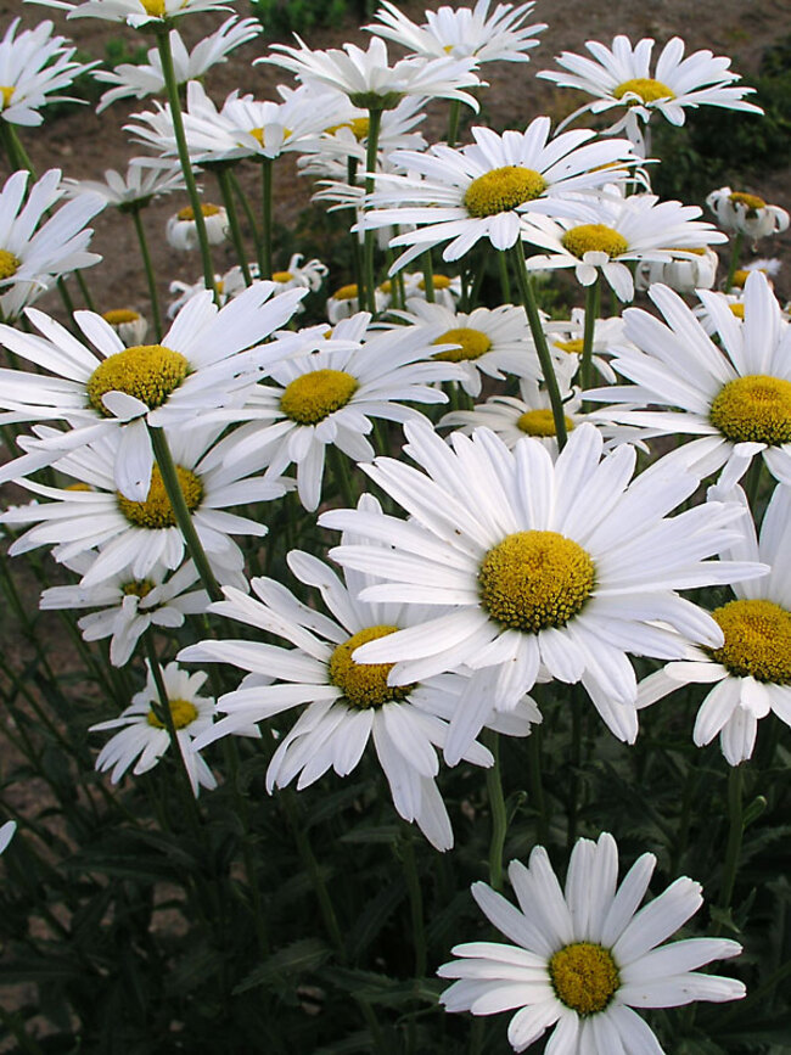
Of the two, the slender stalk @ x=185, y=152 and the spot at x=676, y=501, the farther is the slender stalk @ x=185, y=152.
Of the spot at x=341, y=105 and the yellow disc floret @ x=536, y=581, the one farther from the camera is the spot at x=341, y=105.
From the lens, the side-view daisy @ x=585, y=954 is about 36 cm away.
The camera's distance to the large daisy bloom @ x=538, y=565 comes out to 33 cm.
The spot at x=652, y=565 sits 33 cm from the camera.
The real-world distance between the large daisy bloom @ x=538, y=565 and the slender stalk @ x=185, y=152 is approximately 19 cm.
